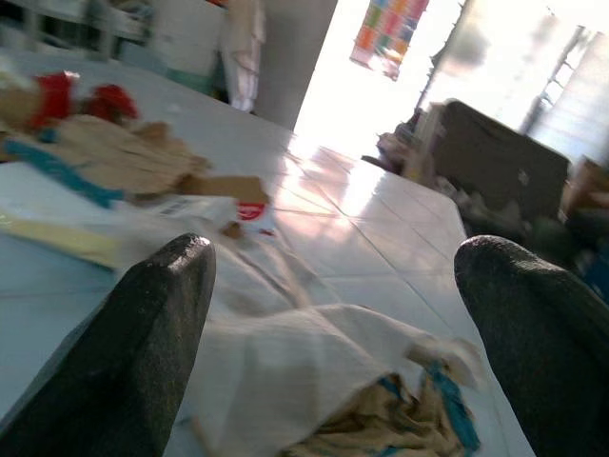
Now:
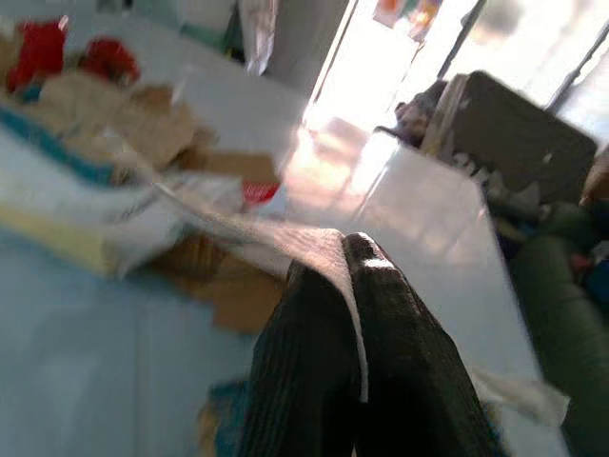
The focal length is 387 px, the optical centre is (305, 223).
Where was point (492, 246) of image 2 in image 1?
hidden
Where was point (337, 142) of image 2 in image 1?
[323, 168]
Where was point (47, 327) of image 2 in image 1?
[80, 321]
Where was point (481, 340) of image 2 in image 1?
[459, 332]
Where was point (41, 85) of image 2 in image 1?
[53, 127]
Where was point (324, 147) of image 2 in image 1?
[308, 173]
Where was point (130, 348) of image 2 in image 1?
hidden
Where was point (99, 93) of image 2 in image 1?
[106, 131]
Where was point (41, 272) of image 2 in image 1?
[70, 279]
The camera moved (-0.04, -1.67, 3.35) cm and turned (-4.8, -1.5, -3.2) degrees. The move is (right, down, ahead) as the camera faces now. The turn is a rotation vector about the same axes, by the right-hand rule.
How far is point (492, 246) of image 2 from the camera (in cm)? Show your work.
Same point in image 1: hidden, so can't triangulate
Depth by eye: about 48.5 cm
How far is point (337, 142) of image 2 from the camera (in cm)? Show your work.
Same point in image 1: (323, 168)
Lens distortion: small
Without the rotation = (323, 168) rotated by (4.8, 1.5, 3.2) degrees = (338, 136)
Shift in y = 136 - 142 = -6 px, too small to triangulate
Depth by eye: about 59.0 cm
